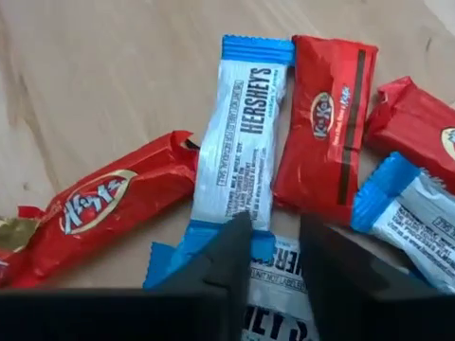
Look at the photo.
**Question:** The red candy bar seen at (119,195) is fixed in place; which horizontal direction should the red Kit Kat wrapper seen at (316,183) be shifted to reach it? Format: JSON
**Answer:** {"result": "left"}

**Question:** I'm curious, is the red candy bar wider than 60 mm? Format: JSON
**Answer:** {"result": false}

